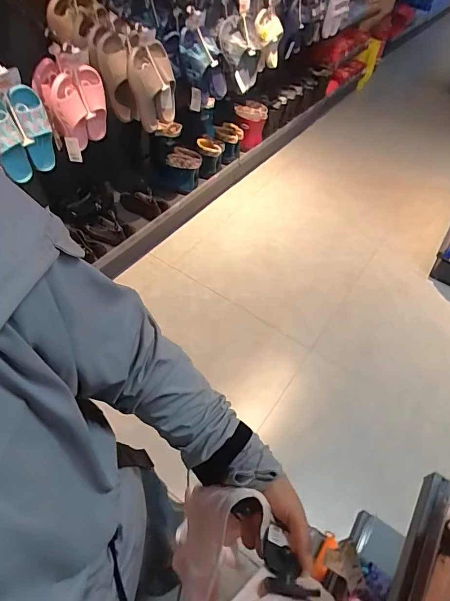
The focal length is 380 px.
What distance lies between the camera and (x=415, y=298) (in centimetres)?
211.6

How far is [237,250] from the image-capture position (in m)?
2.188

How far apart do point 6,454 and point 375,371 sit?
1793 mm

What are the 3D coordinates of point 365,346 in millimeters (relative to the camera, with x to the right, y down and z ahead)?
(684, 223, 1856)

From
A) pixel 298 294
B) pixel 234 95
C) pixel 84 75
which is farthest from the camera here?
pixel 234 95

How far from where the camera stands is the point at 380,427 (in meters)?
1.662

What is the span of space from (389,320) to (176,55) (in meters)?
1.604

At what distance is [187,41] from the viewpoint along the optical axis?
5.073 ft

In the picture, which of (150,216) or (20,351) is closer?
(20,351)

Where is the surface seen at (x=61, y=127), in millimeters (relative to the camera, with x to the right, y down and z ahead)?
(-569, -603, 1331)

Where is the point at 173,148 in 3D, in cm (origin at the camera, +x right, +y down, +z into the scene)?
(-28.6, -83.8, 210.6)

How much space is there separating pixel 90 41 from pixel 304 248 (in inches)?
56.68

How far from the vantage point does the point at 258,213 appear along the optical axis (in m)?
2.395

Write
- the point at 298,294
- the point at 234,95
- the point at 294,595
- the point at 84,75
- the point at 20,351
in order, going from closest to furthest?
the point at 20,351 < the point at 294,595 < the point at 84,75 < the point at 298,294 < the point at 234,95

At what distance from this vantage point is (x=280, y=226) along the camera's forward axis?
236.7cm

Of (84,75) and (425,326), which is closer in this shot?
(84,75)

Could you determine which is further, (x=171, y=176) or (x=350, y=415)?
(x=171, y=176)

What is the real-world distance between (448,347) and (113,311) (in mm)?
2070

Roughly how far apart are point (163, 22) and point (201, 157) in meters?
0.638

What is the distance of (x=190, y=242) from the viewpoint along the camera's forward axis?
2.150m

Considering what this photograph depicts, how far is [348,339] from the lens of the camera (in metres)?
1.860

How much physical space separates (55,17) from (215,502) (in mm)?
1776

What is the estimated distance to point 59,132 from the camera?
4.414 feet
